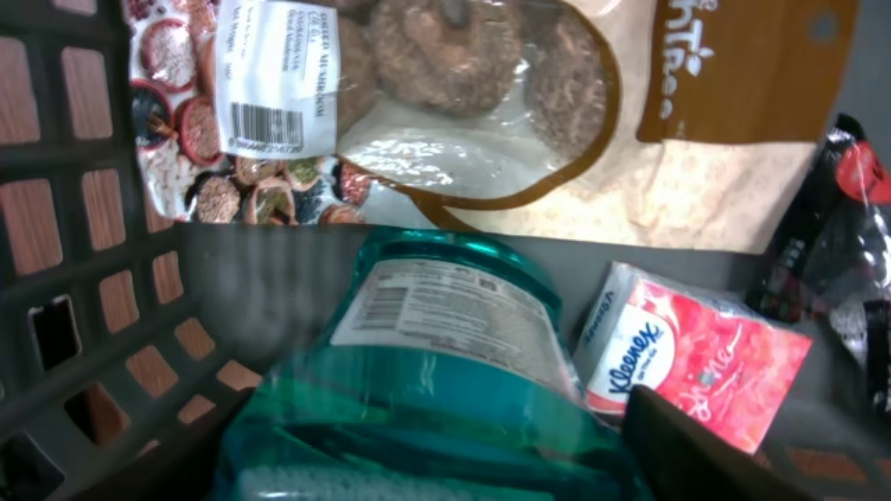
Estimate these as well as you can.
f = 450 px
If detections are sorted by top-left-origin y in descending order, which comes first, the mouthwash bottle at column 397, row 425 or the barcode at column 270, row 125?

the mouthwash bottle

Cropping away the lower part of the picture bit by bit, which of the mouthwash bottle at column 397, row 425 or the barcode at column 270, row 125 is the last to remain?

the barcode

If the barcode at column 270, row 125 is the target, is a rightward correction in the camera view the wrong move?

yes

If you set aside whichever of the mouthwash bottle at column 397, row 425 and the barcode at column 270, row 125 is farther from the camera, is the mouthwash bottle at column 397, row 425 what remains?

yes

